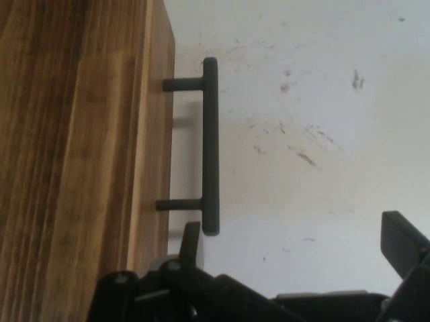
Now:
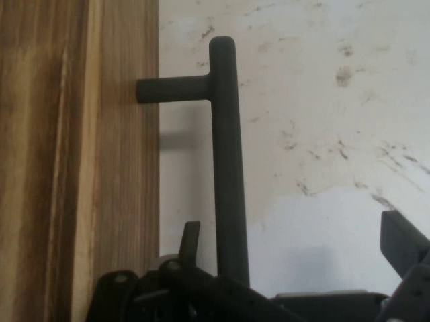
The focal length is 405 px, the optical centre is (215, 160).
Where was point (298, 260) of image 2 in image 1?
[253, 189]
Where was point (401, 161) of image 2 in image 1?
[315, 134]
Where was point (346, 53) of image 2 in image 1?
[287, 74]
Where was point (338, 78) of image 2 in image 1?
[281, 88]
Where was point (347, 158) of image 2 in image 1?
[284, 132]
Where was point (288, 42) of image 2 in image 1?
[253, 67]
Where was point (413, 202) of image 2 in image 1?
[322, 157]
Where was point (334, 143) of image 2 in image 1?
[278, 124]
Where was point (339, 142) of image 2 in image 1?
[280, 124]
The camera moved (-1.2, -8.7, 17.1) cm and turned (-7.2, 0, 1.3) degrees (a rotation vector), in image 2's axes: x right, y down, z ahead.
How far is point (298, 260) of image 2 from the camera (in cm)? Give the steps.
Same point in image 1: (253, 189)
Lens distortion: small
Without the rotation = (253, 189) rotated by (7.2, 0, -1.3) degrees = (253, 137)
Shift in y = 137 − 260 = -123 px
Pixels from centre = 137 − 160 = -23 px
Depth = (focal length × move down − pixels from centre × move ahead) / shift = (405 × (-8.7) − (-23) × 17.1) / (-123) = (-3523.5 − (-393.3)) / (-123) = -3130.2 / (-123) = 25.4 cm
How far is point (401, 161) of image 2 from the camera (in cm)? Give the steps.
Same point in image 1: (315, 134)
Lens distortion: small
Without the rotation = (315, 134) rotated by (7.2, 0, -1.3) degrees = (315, 80)
Shift in x = 315 − 401 = -86 px
Pixels from centre = 315 − 215 = 100 px
Depth = (focal length × move right − pixels from centre × move ahead) / shift = (405 × (-1.2) − 100 × 17.1) / (-86) = (-486 − 1710) / (-86) = -2196 / (-86) = 25.5 cm
